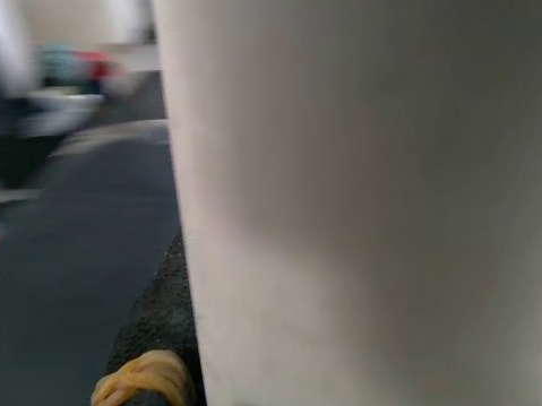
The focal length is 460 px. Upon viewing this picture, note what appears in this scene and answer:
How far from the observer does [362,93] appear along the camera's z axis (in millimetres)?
46

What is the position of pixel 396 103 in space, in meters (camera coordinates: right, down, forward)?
(0.013, -0.010, 0.046)

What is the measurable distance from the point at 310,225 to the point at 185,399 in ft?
0.11

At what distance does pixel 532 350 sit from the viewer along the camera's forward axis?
0.189 ft

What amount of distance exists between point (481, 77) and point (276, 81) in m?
0.02

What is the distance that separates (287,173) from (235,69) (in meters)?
0.01

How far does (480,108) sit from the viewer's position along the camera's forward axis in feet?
0.15

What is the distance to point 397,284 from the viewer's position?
0.05m

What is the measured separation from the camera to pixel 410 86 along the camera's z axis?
4.5 centimetres

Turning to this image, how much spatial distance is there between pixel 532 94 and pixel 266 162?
0.03 m

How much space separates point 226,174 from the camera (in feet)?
0.18

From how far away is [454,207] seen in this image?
48mm

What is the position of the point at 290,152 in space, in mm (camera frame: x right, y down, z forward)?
(2, -6, 49)

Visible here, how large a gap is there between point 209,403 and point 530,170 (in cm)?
5.3

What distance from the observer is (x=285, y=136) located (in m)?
0.05

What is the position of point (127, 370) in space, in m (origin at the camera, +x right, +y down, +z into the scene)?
(-0.021, 0.024, 0.067)

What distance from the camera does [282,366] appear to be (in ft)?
0.21
